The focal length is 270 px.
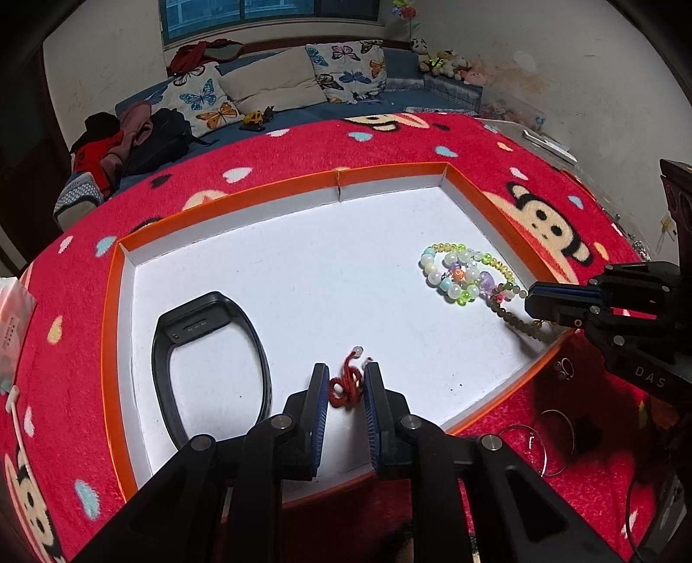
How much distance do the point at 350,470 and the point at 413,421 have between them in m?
0.062

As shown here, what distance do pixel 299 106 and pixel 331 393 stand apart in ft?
5.405

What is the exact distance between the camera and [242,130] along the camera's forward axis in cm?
105.2

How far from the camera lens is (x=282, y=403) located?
13.1 centimetres

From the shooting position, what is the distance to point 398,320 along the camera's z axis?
16.2 cm

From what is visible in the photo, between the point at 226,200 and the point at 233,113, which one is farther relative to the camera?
the point at 233,113

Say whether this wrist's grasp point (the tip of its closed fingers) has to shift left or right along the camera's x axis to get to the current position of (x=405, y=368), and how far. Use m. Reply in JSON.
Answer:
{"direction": "right", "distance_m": 0.034}

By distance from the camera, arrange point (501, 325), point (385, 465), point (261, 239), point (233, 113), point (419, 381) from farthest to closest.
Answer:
1. point (233, 113)
2. point (261, 239)
3. point (501, 325)
4. point (419, 381)
5. point (385, 465)

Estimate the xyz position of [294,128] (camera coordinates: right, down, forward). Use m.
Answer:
(-0.073, -0.241, 0.310)

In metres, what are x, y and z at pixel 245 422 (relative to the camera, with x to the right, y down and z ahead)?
(-0.053, 0.064, 0.123)

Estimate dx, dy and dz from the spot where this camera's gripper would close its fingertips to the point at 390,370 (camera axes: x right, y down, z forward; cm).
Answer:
(2.5, 0.4, 1.5)

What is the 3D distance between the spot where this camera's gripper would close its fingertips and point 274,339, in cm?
4.7

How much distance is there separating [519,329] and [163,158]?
1341 millimetres

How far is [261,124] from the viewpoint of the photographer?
106.0cm

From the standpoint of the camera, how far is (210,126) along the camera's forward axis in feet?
3.383

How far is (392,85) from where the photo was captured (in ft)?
5.089

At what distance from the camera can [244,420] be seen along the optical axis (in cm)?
12.3

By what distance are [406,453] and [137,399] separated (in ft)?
0.512

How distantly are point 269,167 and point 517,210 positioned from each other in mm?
280

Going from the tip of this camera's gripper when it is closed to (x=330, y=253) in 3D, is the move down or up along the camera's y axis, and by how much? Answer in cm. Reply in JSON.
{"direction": "up", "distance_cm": 6.8}

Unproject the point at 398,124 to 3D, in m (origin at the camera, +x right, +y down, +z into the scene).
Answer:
(0.080, -0.271, 0.337)

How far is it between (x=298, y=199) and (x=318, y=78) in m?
1.701

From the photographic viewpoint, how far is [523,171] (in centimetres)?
30.0

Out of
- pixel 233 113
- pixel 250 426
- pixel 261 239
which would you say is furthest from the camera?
pixel 233 113

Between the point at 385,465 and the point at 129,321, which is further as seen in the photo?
the point at 129,321

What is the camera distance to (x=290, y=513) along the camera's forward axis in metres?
0.101

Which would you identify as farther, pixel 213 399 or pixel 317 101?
pixel 317 101
